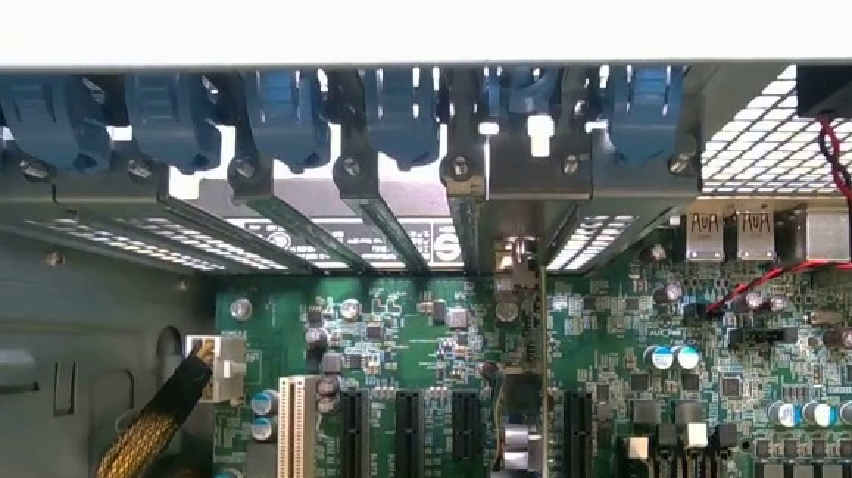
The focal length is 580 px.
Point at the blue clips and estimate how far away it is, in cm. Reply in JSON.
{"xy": [280, 111], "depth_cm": 9.5}
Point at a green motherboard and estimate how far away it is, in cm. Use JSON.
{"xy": [426, 346], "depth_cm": 21.7}
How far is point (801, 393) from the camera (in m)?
0.212
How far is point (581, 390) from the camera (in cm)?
21.5
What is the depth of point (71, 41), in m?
0.067
